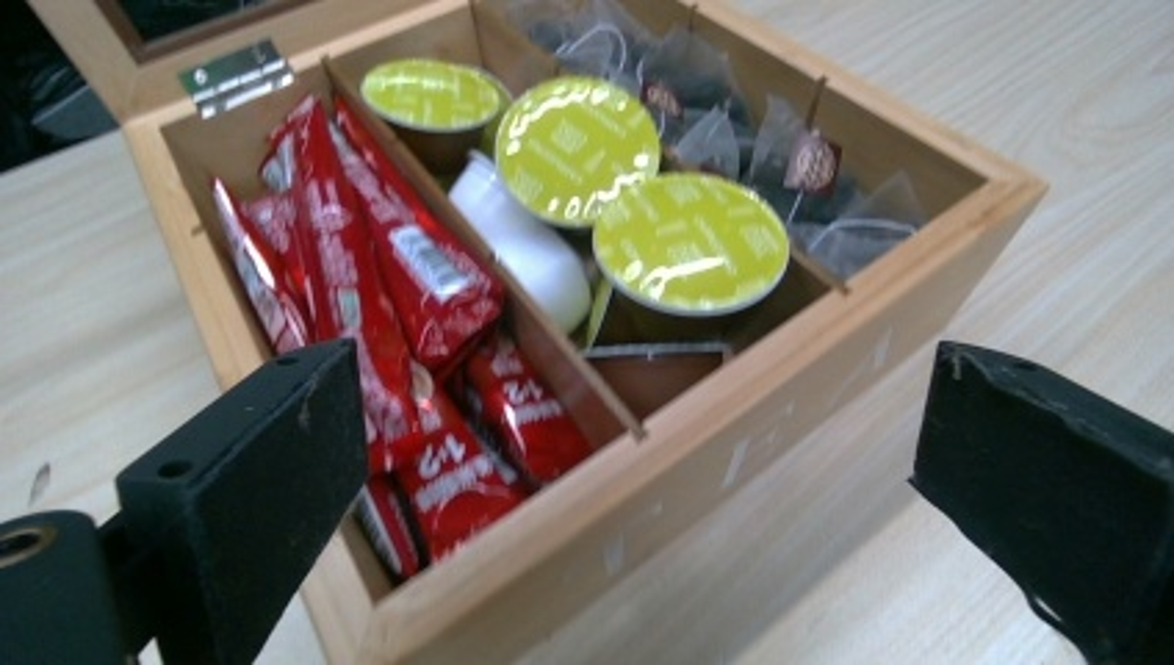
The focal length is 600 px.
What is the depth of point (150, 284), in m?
0.278
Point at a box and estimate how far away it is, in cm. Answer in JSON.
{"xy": [834, 331], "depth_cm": 15.6}
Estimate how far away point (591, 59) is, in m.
0.255
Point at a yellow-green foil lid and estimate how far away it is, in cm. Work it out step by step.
Location: (690, 242)
Edges: (593, 245), (787, 245)
Span in the image = 787 − 593 = 194 px
True span ≈ 5.3 cm
Distance = focal length × true span ÷ span in the image = 600 × 5.3 ÷ 194 = 16.4 cm
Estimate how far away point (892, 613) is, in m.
0.182
